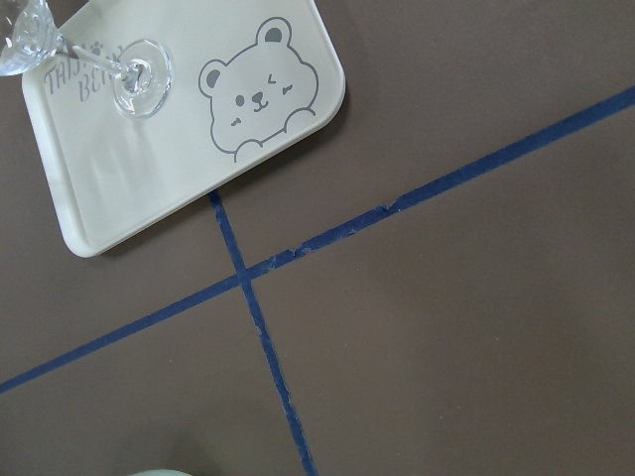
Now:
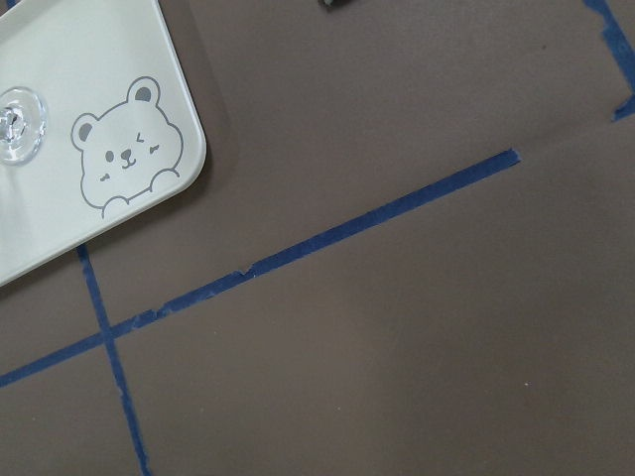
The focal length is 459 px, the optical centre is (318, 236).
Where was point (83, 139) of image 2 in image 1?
[211, 86]
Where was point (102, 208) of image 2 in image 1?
[234, 153]
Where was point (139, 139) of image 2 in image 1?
[270, 80]
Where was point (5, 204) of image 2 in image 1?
[133, 156]
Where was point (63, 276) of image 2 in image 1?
[196, 221]
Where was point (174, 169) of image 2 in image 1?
[309, 108]
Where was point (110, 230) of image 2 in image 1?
[243, 174]
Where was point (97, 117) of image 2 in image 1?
[225, 63]
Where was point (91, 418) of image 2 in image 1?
[230, 358]
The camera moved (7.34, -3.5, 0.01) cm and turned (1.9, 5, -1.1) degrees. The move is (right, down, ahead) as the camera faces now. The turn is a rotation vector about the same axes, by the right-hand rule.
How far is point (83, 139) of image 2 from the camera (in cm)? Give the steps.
In image 1: (211, 86)
Lens distortion: small
With the camera's turn undone = (211, 86) rotated by (-1.9, -5, 1.1) degrees = (172, 97)
Shift in x = 172 − 83 = 89 px
Pixels from centre = 172 − 318 = -146 px
Depth = (focal length × move right − pixels from centre × move ahead) / shift = (459 × 7.34 − (-146) × 0.01) / 89 = (3369.06 − (-1.46)) / 89 = 3370.52 / 89 = 37.9 cm
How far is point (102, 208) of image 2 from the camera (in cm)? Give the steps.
In image 1: (234, 153)
Lens distortion: small
With the camera's turn undone = (234, 153) rotated by (-1.9, -5, 1.1) degrees = (194, 165)
Shift in x = 194 − 102 = 92 px
Pixels from centre = 194 − 318 = -124 px
Depth = (focal length × move right − pixels from centre × move ahead) / shift = (459 × 7.34 − (-124) × 0.01) / 92 = (3369.06 − (-1.24)) / 92 = 3370.3 / 92 = 36.6 cm
